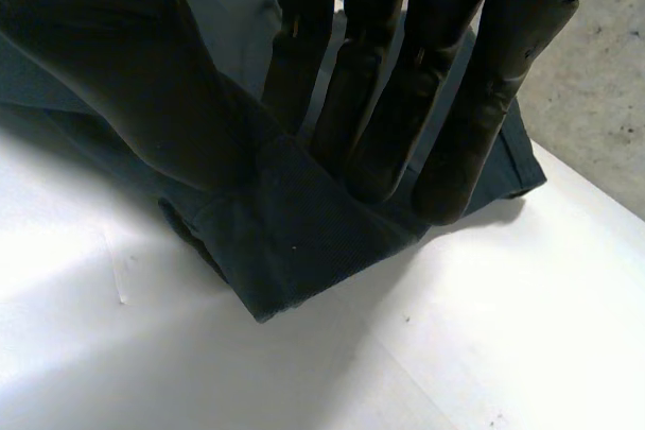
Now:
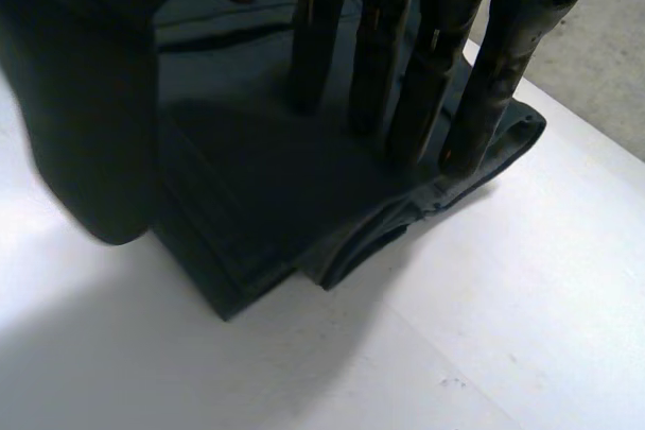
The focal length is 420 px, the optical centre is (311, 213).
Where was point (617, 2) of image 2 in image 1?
out of view
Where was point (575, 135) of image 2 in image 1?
out of view
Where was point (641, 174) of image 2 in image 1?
out of view
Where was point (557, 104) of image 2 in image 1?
[625, 211]
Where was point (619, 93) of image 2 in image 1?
out of view
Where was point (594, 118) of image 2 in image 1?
out of view
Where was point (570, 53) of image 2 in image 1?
[638, 161]
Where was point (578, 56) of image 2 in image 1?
out of view
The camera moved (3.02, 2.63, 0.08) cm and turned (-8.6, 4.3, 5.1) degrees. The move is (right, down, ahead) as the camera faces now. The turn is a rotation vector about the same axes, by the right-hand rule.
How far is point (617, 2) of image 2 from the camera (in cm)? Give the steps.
Same point in image 1: out of view, so can't triangulate
Depth by eye: about 50.1 cm
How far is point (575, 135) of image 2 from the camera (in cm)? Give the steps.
Same point in image 1: out of view, so can't triangulate
Depth by eye: about 48.9 cm
